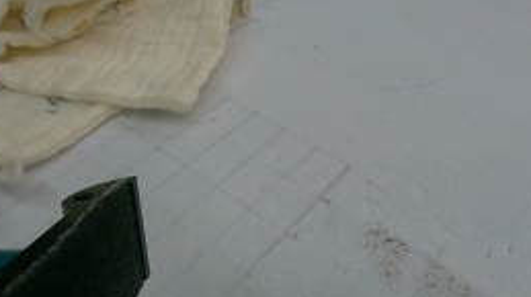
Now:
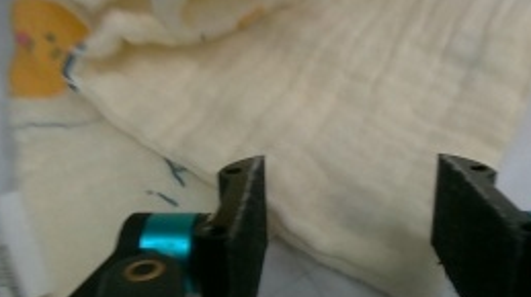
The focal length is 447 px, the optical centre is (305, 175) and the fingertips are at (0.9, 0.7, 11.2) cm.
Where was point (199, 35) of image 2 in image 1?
[53, 37]
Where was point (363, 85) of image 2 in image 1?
[150, 45]
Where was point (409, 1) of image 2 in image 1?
[171, 7]
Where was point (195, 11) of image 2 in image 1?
[48, 26]
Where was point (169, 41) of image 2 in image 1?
[35, 44]
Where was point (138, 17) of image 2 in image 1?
[15, 33]
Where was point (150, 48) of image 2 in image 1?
[25, 49]
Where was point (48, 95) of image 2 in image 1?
out of view
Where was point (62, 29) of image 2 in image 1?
out of view
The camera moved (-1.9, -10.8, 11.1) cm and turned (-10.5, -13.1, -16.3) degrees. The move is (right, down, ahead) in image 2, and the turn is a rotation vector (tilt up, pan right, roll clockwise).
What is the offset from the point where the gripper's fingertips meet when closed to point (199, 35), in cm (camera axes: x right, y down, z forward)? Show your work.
Same point in image 1: (53, 37)
Lens distortion: small
Corrected for the turn = (53, 37) rotated by (10.5, 13.1, 16.3) degrees = (216, -94)
Shift in y = -94 - 35 = -129 px
Pixels from centre = -94 - 175 = -269 px
Depth = (focal length × move down - pixels from centre × move ahead) / shift = (447 × (-10.8) - (-269) × 11.1) / (-129) = (-4827.6 - (-2985.9)) / (-129) = -1841.7 / (-129) = 14.3 cm
Right of the camera = (x - centre x) × depth / focal length = (199 - 305) × 14.3 / 447 = -3.4 cm
Down from the camera = (y - centre y) × depth / focal length = (35 - 175) × 14.3 / 447 = -4.5 cm
From the fingertips = (right, down, depth) - fingertips = (-3.4, -4.5, 14.3) - (0.9, 0.7, 11.2) = (-4.3, -5.2, 3.1) cm
Would the fingertips close on that exact spot? no
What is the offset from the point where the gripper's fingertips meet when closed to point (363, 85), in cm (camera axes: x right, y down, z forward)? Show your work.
Same point in image 1: (150, 45)
Lens distortion: small
Corrected for the turn = (150, 45) rotated by (10.5, 13.1, 16.3) degrees = (304, -68)
Shift in y = -68 - 85 = -153 px
Pixels from centre = -68 - 175 = -243 px
Depth = (focal length × move down - pixels from centre × move ahead) / shift = (447 × (-10.8) - (-243) × 11.1) / (-153) = (-4827.6 - (-2697.3)) / (-153) = -2130.3 / (-153) = 13.9 cm
Right of the camera = (x - centre x) × depth / focal length = (363 - 305) × 13.9 / 447 = 1.8 cm
Down from the camera = (y - centre y) × depth / focal length = (85 - 175) × 13.9 / 447 = -2.8 cm
From the fingertips = (right, down, depth) - fingertips = (1.8, -2.8, 13.9) - (0.9, 0.7, 11.2) = (0.9, -3.5, 2.7) cm
Would the fingertips close on that exact spot? no
